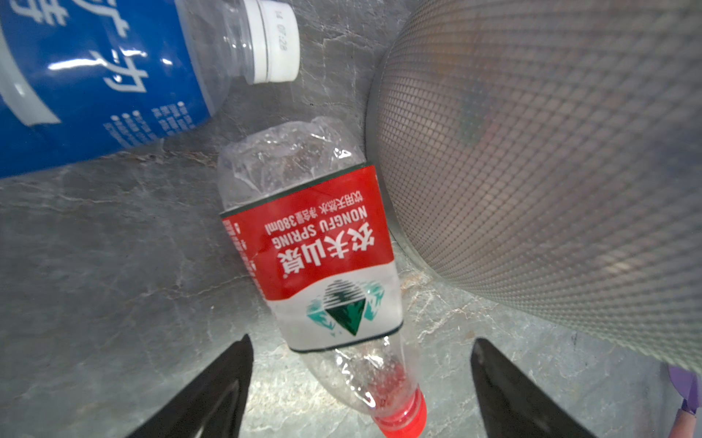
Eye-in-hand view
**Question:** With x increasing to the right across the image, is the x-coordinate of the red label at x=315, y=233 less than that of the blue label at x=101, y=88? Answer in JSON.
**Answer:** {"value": "no"}

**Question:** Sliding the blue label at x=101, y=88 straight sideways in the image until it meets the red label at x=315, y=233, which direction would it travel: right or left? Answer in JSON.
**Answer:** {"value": "right"}

